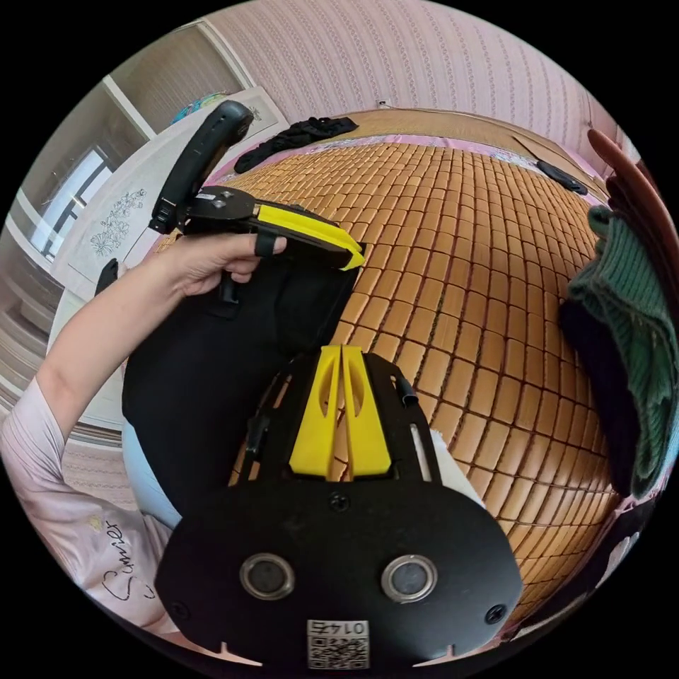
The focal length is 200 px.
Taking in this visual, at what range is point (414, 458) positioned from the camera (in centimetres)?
5.8

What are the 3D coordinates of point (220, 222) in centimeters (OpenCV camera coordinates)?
(-9.6, -10.1, 12.9)

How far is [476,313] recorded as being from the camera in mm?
211

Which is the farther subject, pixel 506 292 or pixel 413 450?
pixel 506 292

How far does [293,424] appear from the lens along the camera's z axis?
0.071m

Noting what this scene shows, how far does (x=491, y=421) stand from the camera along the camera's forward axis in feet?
0.534

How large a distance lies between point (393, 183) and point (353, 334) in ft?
1.244

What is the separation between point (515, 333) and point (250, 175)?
1.165 m

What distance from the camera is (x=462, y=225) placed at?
0.848 ft

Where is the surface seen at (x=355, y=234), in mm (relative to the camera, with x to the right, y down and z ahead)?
(33, -194, 317)

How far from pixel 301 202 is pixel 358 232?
8.88 inches

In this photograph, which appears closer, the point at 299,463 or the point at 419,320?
the point at 299,463

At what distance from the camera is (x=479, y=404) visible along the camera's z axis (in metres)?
0.174

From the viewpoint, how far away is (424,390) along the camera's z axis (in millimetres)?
196

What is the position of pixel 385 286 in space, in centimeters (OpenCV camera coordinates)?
(6.6, -8.1, 26.2)

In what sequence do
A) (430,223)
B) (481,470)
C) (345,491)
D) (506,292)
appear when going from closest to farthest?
(345,491), (481,470), (506,292), (430,223)

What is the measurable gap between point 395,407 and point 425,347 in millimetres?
156

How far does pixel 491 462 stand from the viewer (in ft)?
0.487

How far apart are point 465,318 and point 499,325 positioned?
0.048m

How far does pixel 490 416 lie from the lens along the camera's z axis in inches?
6.50

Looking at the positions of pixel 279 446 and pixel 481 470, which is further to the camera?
pixel 481 470

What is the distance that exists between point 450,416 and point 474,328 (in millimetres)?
107

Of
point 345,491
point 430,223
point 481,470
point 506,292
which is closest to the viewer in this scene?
point 345,491
